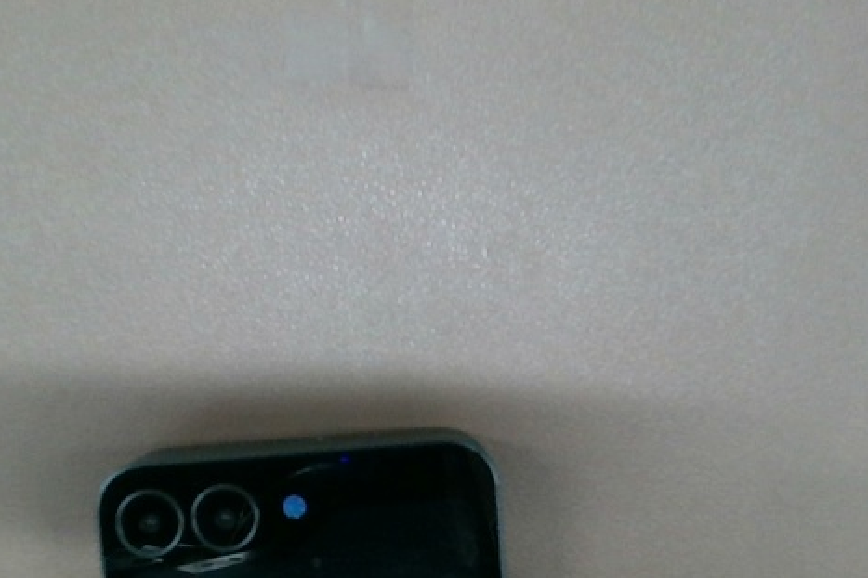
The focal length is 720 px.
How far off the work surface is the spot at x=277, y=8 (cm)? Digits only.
0.0

